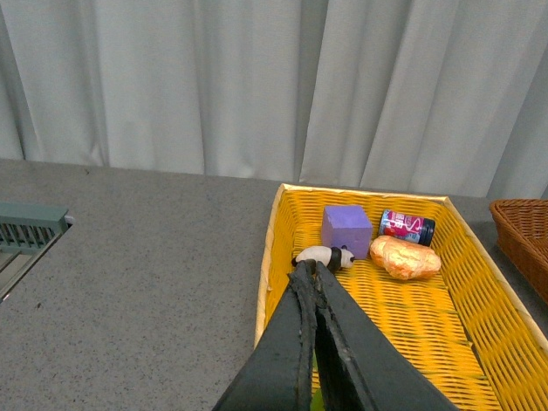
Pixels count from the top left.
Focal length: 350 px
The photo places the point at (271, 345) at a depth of 2.6 inches.
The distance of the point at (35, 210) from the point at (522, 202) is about 32.1 inches.
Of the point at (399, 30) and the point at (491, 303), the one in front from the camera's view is the point at (491, 303).
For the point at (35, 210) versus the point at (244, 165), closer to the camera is the point at (35, 210).
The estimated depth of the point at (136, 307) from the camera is 16.9 inches.
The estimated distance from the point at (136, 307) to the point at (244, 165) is 14.5 inches.
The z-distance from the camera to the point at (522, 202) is 22.7 inches.
